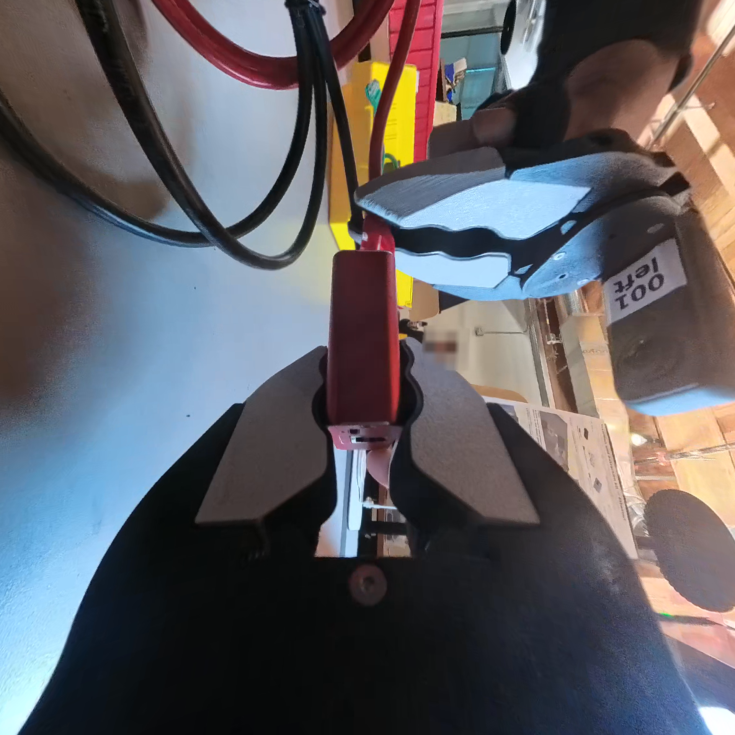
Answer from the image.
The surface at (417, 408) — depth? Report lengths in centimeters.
9.2 centimeters
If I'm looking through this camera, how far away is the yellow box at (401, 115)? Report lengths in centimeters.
43.0 centimeters
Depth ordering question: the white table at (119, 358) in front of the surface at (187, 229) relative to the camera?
yep
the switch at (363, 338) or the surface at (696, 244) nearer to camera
the switch at (363, 338)
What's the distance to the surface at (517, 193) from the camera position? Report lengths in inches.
4.8 inches
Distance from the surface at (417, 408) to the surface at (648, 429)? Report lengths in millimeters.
4471 millimeters
